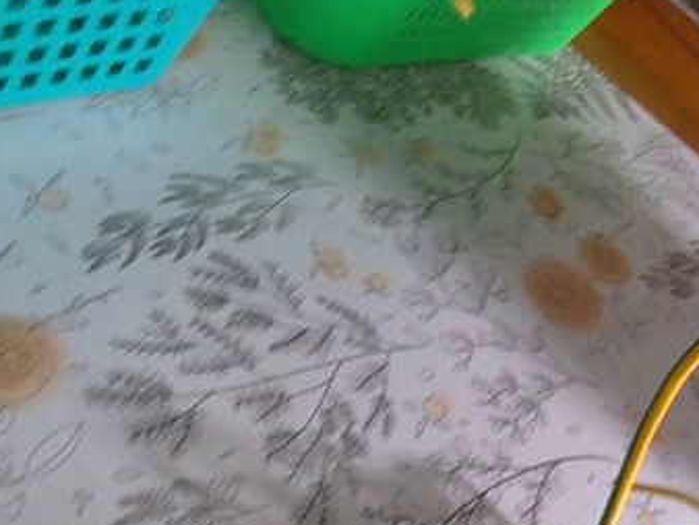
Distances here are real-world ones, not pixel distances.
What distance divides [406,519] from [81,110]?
0.621 ft

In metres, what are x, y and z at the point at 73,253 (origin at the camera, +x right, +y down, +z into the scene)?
(-0.089, -0.003, 0.266)

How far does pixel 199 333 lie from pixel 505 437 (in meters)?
0.114

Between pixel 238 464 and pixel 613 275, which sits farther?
pixel 613 275

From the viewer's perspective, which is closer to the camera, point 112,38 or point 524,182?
point 112,38

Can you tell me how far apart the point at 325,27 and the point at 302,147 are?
0.058m

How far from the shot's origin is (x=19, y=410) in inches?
8.97

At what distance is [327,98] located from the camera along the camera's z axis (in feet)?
1.204

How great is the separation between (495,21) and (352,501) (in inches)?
9.86

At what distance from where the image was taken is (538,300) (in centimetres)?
33.7

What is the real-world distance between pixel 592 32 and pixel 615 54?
0.020m

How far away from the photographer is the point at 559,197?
1.275 feet

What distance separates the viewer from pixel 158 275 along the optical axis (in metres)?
0.273

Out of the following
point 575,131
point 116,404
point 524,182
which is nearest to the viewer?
point 116,404

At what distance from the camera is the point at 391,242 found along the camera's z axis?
325mm

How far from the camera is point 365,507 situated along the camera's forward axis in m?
0.247

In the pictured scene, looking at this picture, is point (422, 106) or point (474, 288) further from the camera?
point (422, 106)

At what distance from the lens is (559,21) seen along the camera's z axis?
16.69 inches

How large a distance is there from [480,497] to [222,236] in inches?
5.07

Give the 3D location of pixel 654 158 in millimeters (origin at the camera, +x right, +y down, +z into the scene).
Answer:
(173, -59, 449)

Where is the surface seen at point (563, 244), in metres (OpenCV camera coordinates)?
(0.099, -0.008, 0.366)

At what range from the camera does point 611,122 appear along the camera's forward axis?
0.453m

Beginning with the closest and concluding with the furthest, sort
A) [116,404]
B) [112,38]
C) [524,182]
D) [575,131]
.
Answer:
[116,404] < [112,38] < [524,182] < [575,131]
